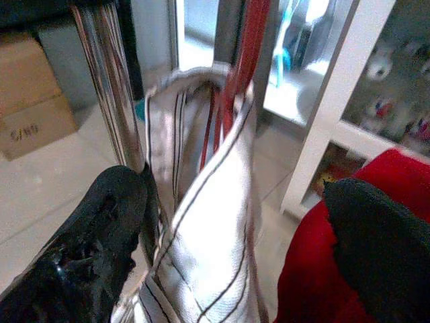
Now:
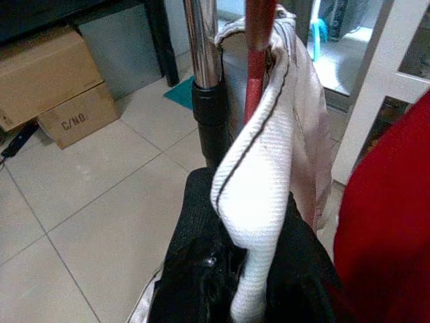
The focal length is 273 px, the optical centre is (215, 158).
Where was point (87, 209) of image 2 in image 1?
[30, 229]
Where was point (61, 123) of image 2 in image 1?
[10, 133]
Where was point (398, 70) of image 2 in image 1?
[341, 118]
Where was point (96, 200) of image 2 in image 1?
[42, 220]
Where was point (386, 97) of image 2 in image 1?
[330, 141]
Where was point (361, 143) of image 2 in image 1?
[309, 179]
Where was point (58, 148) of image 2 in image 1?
[5, 159]
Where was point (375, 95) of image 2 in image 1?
[321, 138]
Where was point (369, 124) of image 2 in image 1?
[316, 162]
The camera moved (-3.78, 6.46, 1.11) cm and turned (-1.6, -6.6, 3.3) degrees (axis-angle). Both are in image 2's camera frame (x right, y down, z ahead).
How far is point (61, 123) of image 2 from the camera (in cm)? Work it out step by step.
Match in image 1: (10, 133)
Lens distortion: small
Without the rotation = (10, 133) rotated by (1.6, 6.6, -3.3) degrees = (54, 138)
Shift in y = 138 - 123 = 15 px
Pixels from centre = 138 - 158 = -20 px
Depth = (focal length × move down - pixels from centre × move ahead) / shift = (273 × 6.46 - (-20) × 1.11) / 15 = (1763.58 - (-22.2)) / 15 = 1785.78 / 15 = 119.1 cm
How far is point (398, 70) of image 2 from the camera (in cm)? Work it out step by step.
Match in image 1: (341, 118)
Lens distortion: small
Without the rotation = (341, 118) rotated by (1.6, 6.6, -3.3) degrees = (379, 99)
Shift in y = 99 - 70 = 29 px
Pixels from centre = 99 - 158 = -59 px
Depth = (focal length × move down - pixels from centre × move ahead) / shift = (273 × 6.46 - (-59) × 1.11) / 29 = (1763.58 - (-65.49)) / 29 = 1829.07 / 29 = 63.1 cm
